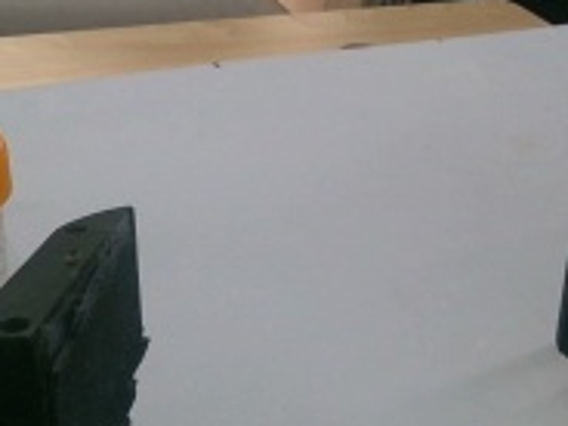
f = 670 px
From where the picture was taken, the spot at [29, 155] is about 32.9 centimeters away.
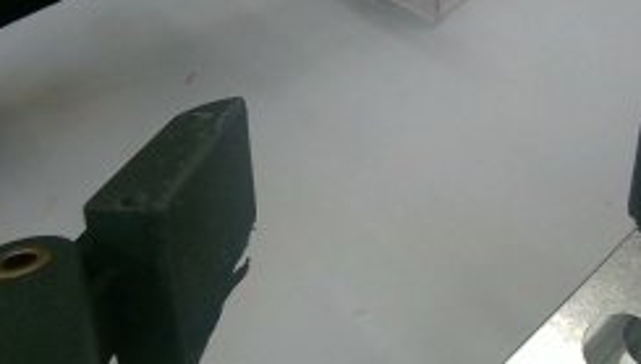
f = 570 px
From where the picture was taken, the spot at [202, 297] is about 8.4 centimeters away.
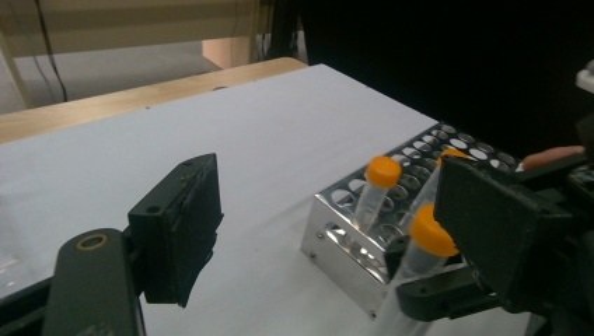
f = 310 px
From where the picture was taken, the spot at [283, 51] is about 158.5 centimeters away.
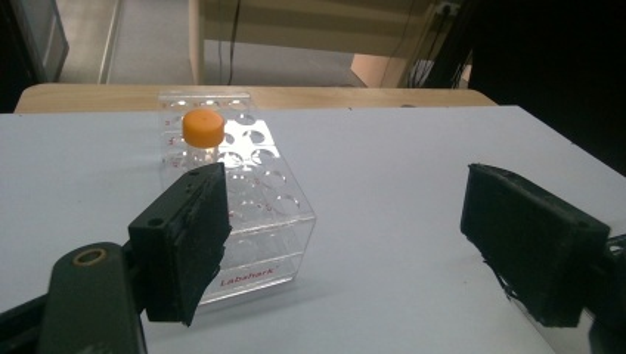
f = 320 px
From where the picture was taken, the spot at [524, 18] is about 119.2 centimeters away.
